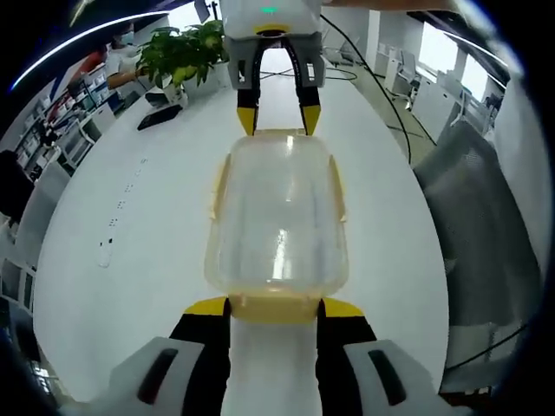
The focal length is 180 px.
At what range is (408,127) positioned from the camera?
1.836m

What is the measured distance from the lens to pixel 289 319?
10.7 cm

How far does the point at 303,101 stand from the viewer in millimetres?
165

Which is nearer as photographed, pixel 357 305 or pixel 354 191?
pixel 357 305

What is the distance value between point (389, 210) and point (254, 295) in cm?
24.4

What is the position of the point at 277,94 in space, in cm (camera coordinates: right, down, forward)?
(1.1, -36.6, 46.8)

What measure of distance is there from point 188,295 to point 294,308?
0.518 ft

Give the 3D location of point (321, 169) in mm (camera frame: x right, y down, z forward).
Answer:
(47, -46, 176)

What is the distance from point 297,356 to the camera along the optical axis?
15.6 cm

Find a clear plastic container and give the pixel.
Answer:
(277, 217)

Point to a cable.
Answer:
(382,85)

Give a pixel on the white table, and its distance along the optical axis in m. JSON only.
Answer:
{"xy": [130, 225], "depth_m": 0.257}

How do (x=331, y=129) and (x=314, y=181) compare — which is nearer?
(x=314, y=181)

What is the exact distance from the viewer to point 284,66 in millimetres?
680

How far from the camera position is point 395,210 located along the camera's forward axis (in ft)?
0.800

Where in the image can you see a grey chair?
[477, 225]

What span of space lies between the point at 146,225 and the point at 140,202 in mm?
67

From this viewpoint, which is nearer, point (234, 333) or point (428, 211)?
point (234, 333)

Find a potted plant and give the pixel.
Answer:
(186, 52)

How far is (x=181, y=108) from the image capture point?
1.567 ft

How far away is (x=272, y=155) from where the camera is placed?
18.3 centimetres

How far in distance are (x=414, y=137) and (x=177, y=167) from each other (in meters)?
2.678
